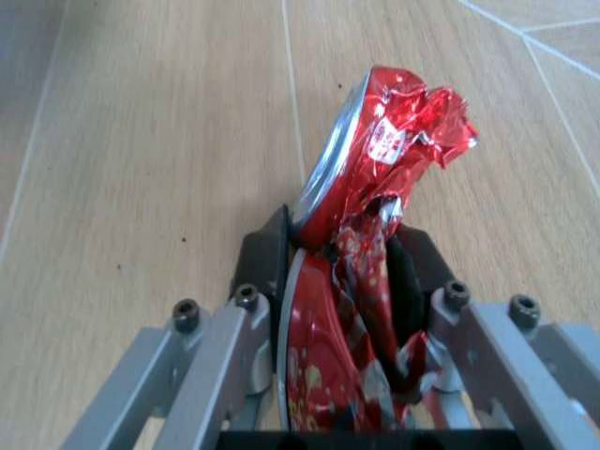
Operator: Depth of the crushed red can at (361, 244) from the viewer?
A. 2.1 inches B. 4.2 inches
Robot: B
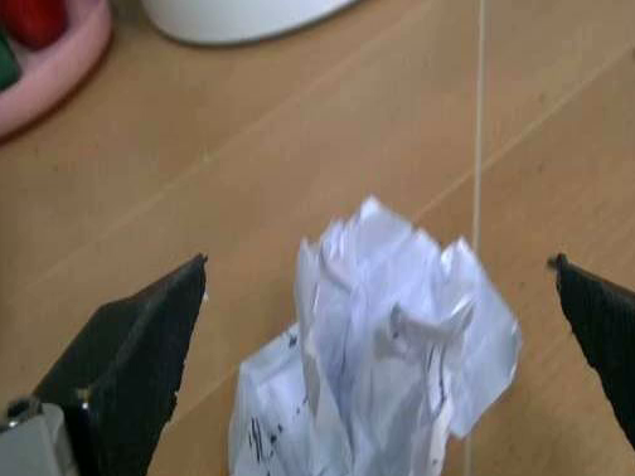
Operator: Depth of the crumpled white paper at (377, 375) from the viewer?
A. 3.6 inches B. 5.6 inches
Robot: B
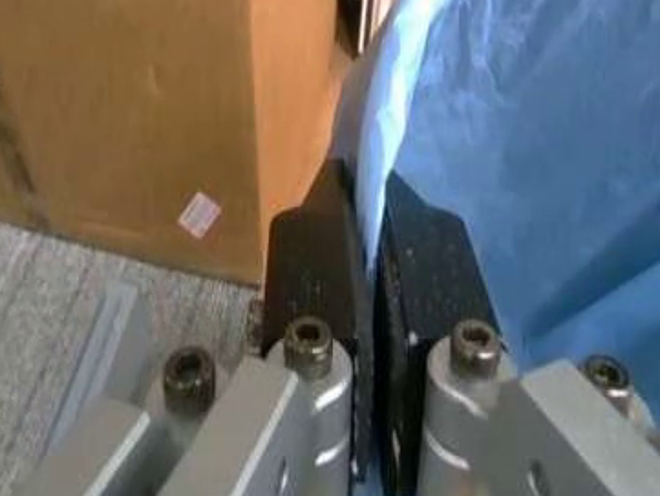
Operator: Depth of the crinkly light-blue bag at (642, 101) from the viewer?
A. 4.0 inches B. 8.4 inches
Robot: B
